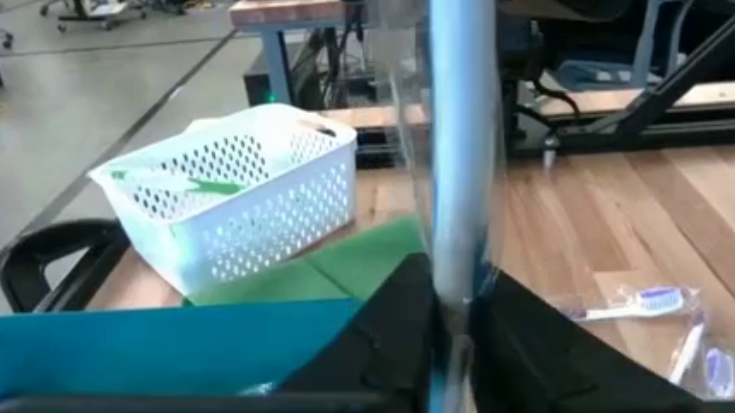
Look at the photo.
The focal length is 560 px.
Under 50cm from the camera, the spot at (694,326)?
Yes.

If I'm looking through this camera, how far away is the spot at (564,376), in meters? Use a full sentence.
The camera is separated from the spot at (564,376) by 0.06m.

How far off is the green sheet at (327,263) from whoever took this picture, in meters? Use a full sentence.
The green sheet at (327,263) lies at roughly 0.46m from the camera.

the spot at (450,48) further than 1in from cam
Yes.

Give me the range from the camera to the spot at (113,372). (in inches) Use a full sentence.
The distance between the lens and the spot at (113,372) is 14in.

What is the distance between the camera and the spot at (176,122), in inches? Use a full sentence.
In camera coordinates, the spot at (176,122) has a depth of 134in.

